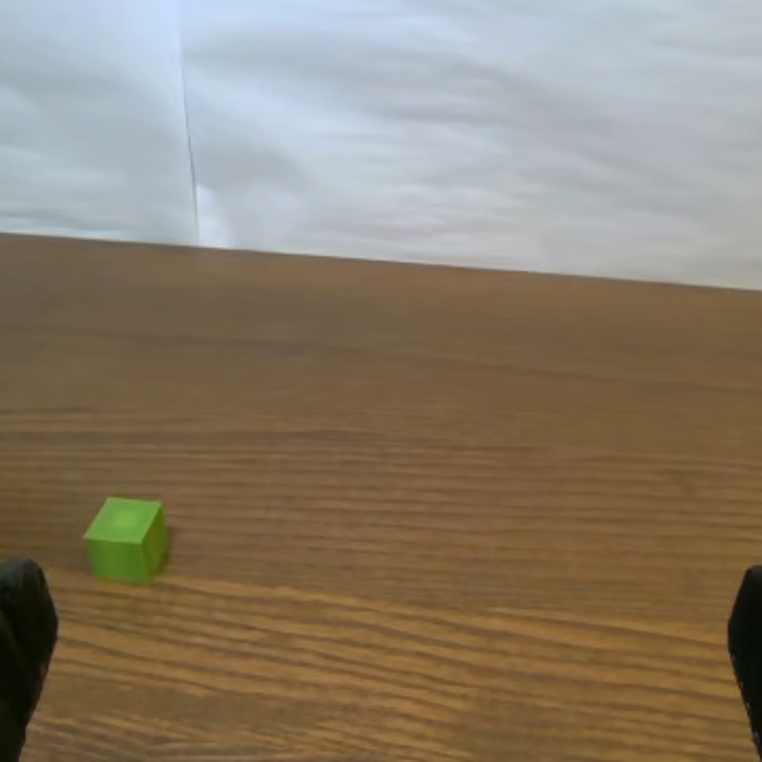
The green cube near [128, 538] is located 234 millimeters from the end effector's fingertips.
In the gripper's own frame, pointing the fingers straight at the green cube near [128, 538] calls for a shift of 117 millimeters left and 126 millimeters down.
